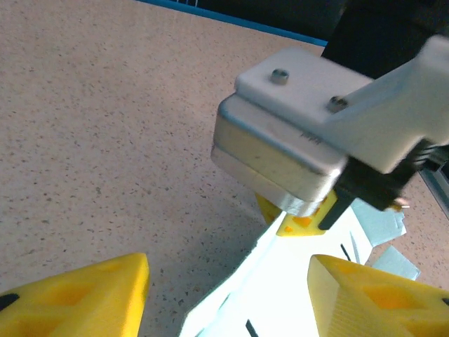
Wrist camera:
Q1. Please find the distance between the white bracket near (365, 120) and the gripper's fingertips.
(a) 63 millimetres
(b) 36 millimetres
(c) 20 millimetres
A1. a

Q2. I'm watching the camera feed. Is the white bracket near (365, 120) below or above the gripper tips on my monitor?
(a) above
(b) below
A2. a

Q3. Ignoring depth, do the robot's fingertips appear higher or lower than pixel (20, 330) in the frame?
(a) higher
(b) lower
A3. a

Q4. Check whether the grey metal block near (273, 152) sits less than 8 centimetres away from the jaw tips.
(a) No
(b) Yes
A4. b

